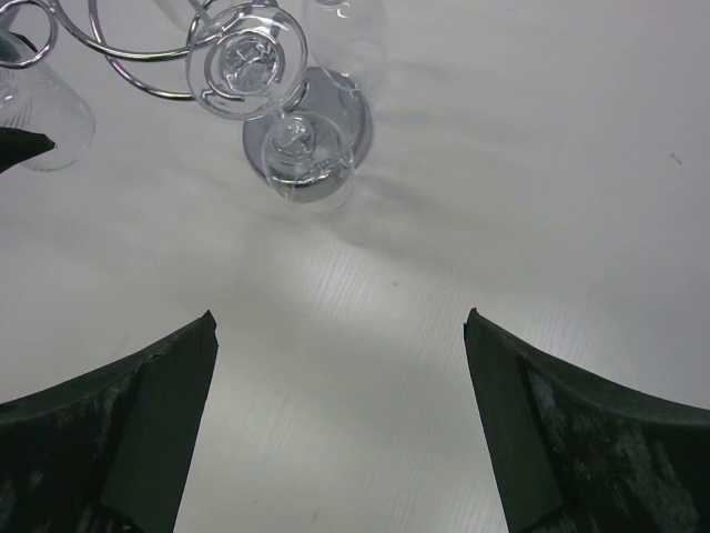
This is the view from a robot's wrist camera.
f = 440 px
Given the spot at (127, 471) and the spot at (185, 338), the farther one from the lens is the spot at (185, 338).
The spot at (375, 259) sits 17.4 in from the camera.
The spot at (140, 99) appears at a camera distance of 22.0 in.
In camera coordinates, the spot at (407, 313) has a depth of 16.7 in.
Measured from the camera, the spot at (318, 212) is 18.4 in away.
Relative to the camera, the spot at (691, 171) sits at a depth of 15.4 in.
